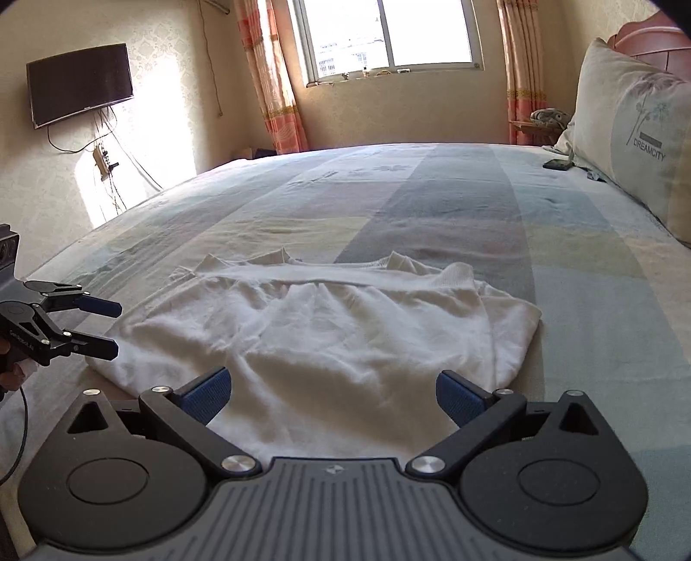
From the viewpoint, point (271,257) is farther than point (294,438) by approximately 9 inches.
Seen from the camera, point (199,414) lies at a depth of 4 inches.
Seen from the camera, of point (324,392) and point (443,226) the further one is point (443,226).
From the lens, point (339,181) is about 30 inches away.
